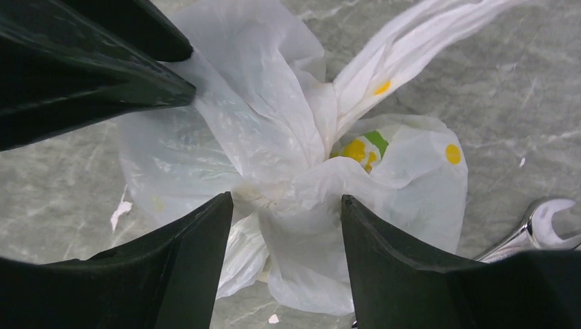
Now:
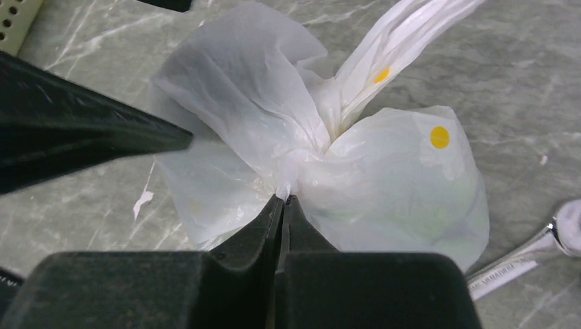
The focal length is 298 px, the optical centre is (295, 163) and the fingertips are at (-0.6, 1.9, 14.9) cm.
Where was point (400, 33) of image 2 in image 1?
[404, 45]
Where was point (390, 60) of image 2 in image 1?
[391, 73]
